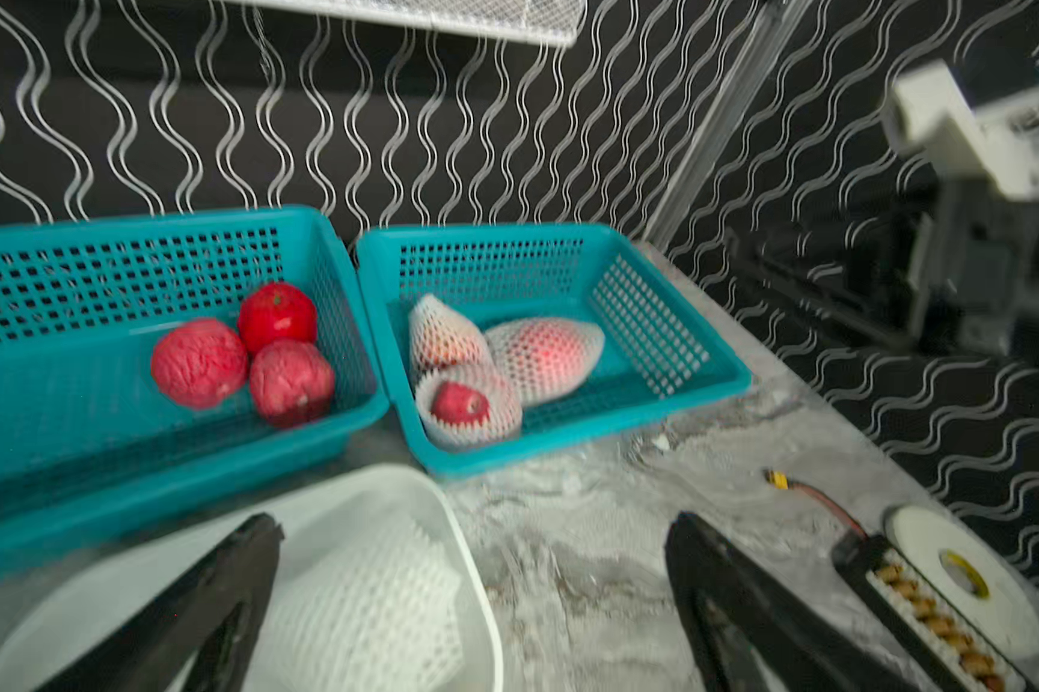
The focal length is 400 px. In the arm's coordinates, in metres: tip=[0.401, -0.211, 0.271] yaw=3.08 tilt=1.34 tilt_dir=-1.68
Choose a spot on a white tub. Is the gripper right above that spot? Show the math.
White tub: pixel (345, 508)
Going straight down, the gripper lands: below the image
Gap right in the image ≈ -0.052 m
Gap up in the image ≈ 0.096 m
Image right, in the arm's axes = (cos(yaw), sin(yaw)) = (cos(3.08), sin(3.08)) = (-0.998, 0.062)
Image up, in the arm's axes = (-sin(yaw), cos(yaw)) = (-0.062, -0.998)
Move = gap right * image right + gap up * image up = -0.052 * (-0.998, 0.062) + 0.096 * (-0.062, -0.998) = (0.046, -0.099) m
Goal = tip + move = (0.401, -0.211) + (0.046, -0.099) = (0.447, -0.310) m
Distance to move = sqrt(0.046^2 + (-0.099)^2) = 0.109 m
Lined up (within 0.02 m)? 0.109 >= 0.02, so no
